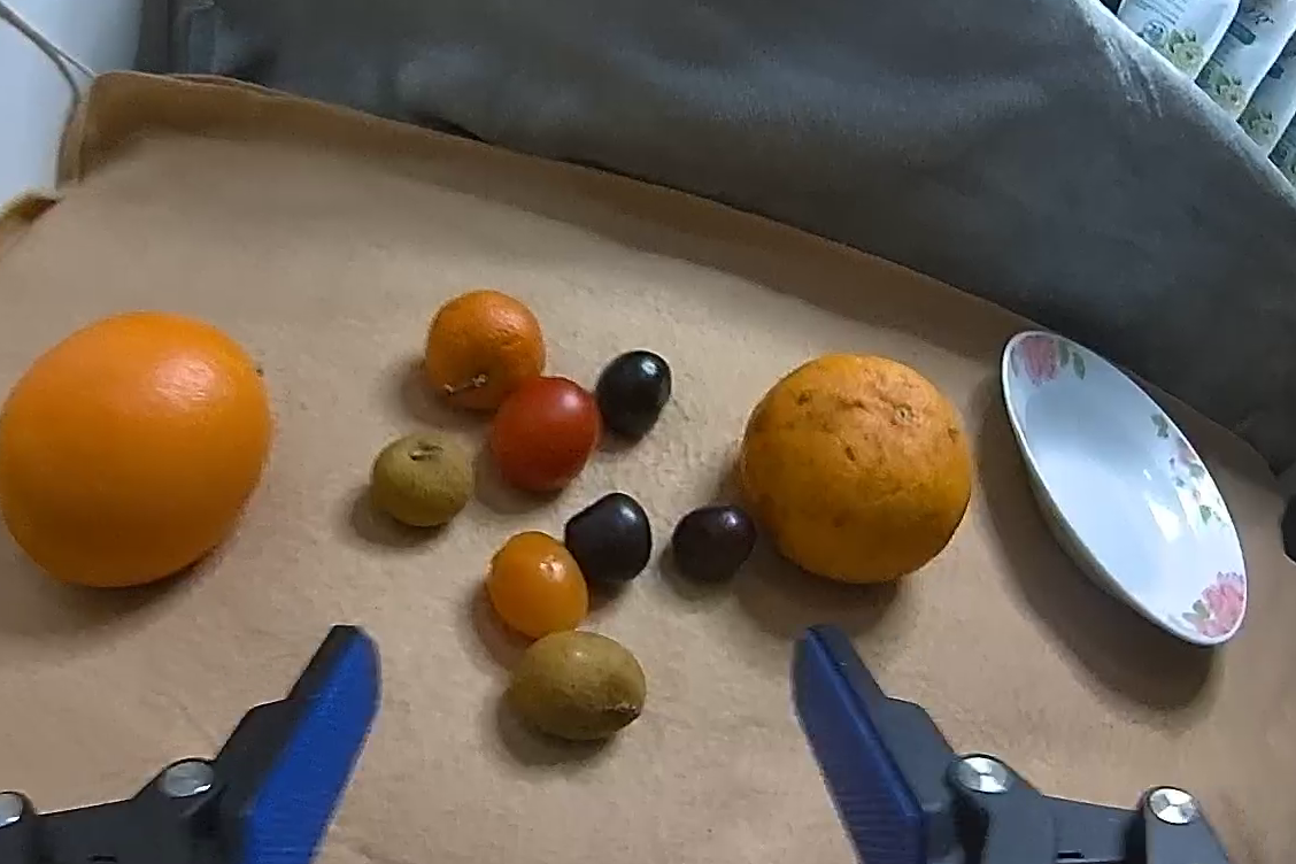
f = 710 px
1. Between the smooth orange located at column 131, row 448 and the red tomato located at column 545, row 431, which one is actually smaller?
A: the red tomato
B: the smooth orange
A
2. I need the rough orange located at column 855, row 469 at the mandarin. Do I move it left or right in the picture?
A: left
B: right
A
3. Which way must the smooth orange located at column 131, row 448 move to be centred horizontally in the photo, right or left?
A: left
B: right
B
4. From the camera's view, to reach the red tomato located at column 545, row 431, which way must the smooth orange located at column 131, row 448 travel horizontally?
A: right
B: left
A
